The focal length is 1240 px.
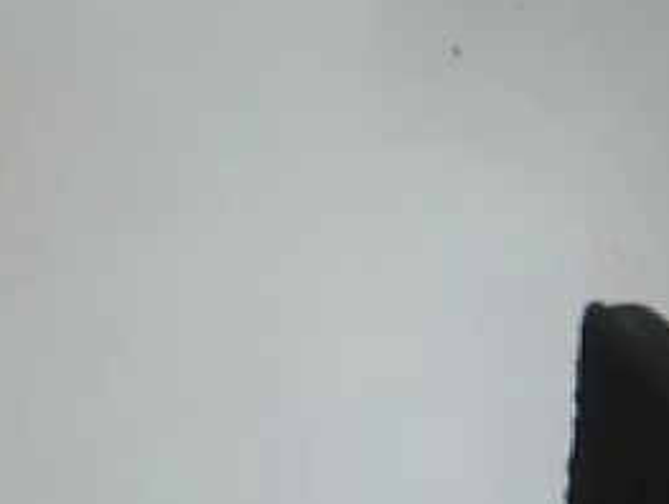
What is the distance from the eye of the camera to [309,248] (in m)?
0.390

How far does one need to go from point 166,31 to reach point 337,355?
0.376ft

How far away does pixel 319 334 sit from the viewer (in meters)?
0.393

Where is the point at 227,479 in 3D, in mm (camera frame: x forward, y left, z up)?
(406, 34, -72)

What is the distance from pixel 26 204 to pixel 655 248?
197mm

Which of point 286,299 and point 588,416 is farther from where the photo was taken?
point 286,299

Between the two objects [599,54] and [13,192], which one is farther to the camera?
[13,192]

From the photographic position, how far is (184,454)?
0.408 meters

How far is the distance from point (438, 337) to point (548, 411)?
0.126ft

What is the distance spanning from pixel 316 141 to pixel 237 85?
0.030 m

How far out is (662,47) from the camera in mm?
361

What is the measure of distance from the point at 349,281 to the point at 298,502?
73mm

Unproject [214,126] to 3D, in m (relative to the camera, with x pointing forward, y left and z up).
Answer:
(0.389, 0.038, 0.040)

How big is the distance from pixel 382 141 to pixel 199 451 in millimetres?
117

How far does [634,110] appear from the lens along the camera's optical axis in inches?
14.37

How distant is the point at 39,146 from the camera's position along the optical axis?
401 mm

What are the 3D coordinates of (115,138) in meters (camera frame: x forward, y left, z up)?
(0.395, 0.070, 0.036)

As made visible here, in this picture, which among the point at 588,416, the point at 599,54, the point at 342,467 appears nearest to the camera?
the point at 588,416

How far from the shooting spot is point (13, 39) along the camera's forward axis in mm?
397

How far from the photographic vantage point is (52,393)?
41.3 centimetres

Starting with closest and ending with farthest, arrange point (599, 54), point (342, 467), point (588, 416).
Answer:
point (588, 416), point (599, 54), point (342, 467)

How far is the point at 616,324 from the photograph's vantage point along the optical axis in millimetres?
115
